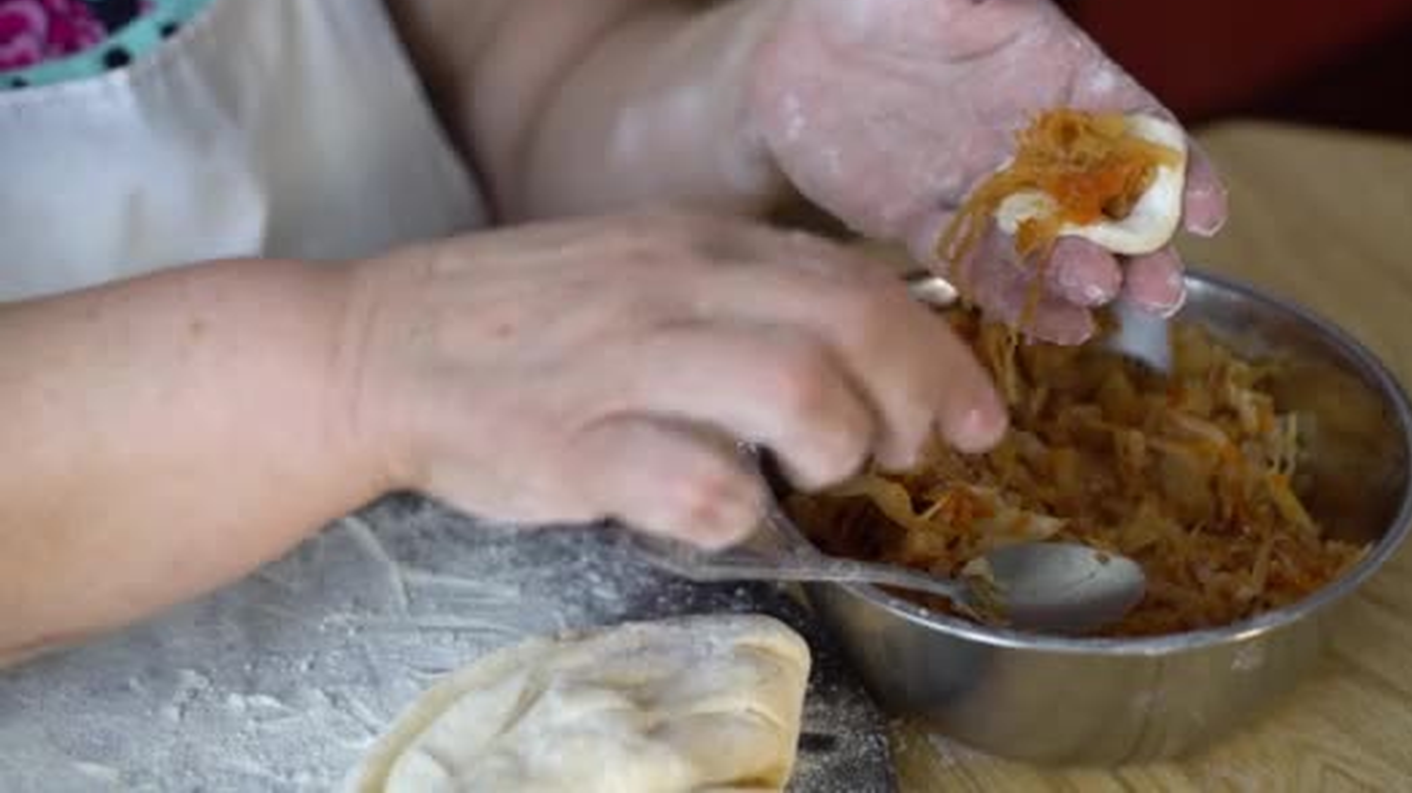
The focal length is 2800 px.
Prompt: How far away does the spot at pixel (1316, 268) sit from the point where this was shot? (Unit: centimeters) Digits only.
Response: 100.6

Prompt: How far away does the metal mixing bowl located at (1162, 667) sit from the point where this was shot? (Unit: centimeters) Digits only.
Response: 74.3

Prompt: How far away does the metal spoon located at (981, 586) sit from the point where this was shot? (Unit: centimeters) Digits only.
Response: 78.9

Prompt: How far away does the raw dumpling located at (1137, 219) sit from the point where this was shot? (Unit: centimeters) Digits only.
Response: 80.6

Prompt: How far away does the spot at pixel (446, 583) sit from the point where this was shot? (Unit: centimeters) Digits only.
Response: 84.2

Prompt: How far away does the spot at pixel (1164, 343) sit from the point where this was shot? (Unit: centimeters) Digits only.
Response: 87.6

